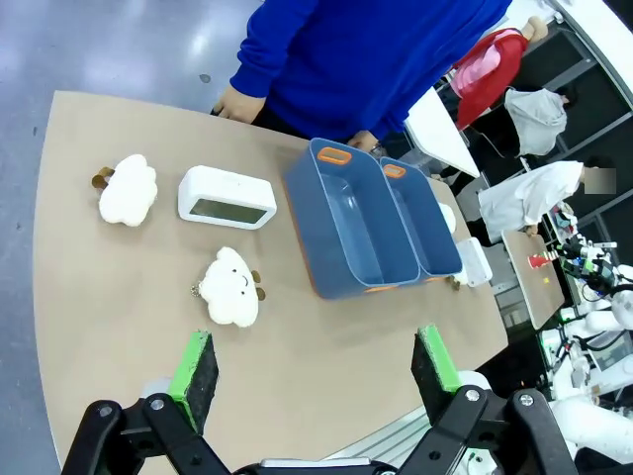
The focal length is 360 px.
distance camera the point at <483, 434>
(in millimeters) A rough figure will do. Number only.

92

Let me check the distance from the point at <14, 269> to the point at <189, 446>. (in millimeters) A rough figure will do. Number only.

1341

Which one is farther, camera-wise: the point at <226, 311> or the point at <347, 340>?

point at <347, 340>

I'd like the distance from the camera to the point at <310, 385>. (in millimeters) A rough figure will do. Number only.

503

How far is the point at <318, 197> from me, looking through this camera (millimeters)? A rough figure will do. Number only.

575

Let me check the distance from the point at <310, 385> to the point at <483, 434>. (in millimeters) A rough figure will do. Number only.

442

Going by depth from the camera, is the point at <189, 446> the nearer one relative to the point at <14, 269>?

yes

